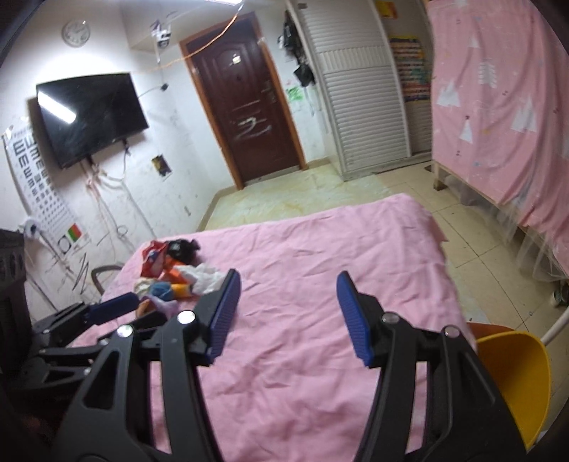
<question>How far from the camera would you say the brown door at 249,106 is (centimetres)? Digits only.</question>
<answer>220.3</answer>
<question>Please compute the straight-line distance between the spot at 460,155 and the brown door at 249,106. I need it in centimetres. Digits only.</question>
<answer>213.3</answer>
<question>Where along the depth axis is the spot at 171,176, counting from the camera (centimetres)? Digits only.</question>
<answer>177.9</answer>
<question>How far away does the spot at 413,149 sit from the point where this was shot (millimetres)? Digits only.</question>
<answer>1893</answer>
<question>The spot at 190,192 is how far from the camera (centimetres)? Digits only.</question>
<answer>205.7</answer>
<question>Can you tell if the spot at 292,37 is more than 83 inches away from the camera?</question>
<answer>No</answer>
